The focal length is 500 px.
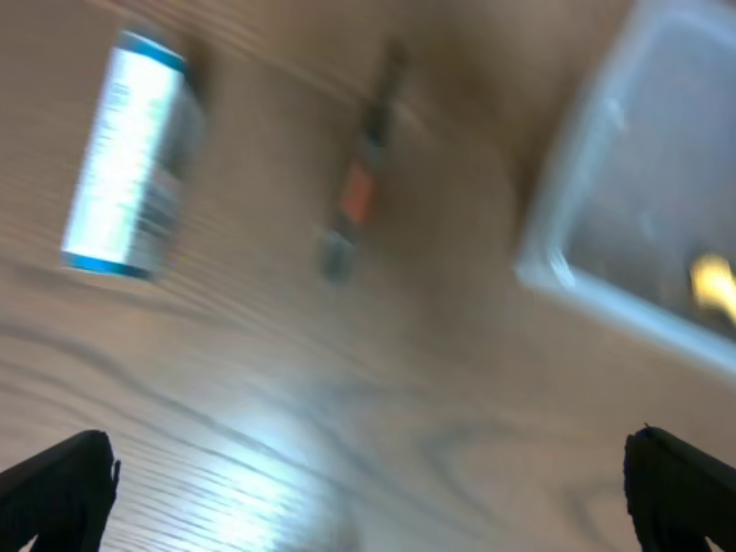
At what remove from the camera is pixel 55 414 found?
33.5 centimetres

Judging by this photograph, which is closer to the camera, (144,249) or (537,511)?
(144,249)

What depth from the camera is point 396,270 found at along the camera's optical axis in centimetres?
35.6

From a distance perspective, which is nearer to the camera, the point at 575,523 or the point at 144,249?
the point at 144,249

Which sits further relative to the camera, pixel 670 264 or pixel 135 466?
pixel 670 264

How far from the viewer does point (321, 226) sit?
0.36m

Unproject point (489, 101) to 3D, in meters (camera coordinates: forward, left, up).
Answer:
(0.372, -0.092, 0.131)

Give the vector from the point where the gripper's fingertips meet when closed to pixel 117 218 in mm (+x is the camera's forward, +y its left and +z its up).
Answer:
(177, 138, 65)

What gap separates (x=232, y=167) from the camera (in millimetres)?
355

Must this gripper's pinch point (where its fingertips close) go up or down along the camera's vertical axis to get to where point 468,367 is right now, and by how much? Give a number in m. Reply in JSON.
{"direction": "down", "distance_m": 0.031}

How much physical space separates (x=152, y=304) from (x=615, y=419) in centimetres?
34.0

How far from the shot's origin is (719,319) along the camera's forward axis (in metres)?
0.37

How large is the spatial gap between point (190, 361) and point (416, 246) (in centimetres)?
17.6

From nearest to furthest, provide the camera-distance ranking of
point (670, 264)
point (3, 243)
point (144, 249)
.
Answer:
point (144, 249) → point (3, 243) → point (670, 264)

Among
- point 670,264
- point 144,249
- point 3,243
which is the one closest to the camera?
point 144,249

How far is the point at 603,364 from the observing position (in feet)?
1.18

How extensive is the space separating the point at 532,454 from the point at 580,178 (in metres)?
0.21

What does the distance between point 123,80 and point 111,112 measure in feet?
0.06

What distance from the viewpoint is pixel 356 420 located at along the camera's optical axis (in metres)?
0.35

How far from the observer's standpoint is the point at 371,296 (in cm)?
35.4

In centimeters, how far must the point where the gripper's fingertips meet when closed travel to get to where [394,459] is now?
26.8

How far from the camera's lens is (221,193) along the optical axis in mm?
353

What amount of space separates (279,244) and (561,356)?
8.62 inches

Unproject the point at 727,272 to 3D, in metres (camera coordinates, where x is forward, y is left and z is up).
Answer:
(0.367, -0.273, 0.003)

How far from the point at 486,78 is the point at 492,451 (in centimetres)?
27.4

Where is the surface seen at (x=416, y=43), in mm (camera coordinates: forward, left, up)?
(372, -36, 174)

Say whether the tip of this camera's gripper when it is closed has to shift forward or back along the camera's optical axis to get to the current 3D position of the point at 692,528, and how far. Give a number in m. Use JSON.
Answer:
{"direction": "back", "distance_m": 0.019}
